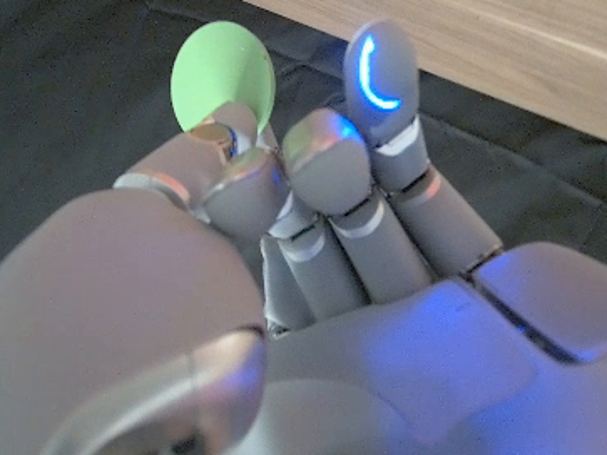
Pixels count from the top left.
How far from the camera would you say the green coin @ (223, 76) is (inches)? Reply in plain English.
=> The distance from the camera to the green coin @ (223, 76) is 5.0 inches.
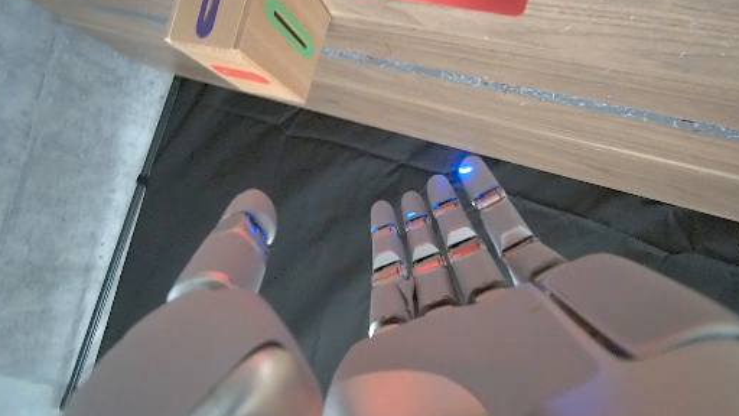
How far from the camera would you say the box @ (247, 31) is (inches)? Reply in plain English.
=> The distance from the camera to the box @ (247, 31) is 10.8 inches.
